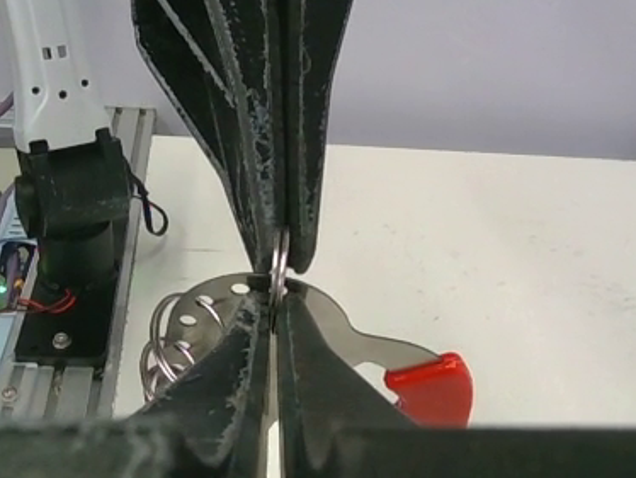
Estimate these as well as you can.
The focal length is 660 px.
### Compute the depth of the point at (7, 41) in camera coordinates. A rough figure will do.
Approx. 44 cm.

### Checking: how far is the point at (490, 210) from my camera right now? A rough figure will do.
Approx. 75 cm.

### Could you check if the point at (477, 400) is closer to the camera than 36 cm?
No.

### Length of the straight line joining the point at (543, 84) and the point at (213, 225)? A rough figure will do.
Approx. 48 cm.

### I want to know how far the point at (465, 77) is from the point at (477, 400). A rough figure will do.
Approx. 46 cm.

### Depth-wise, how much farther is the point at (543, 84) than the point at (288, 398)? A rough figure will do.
Approx. 77 cm.

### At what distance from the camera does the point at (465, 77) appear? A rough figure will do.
Approx. 84 cm.

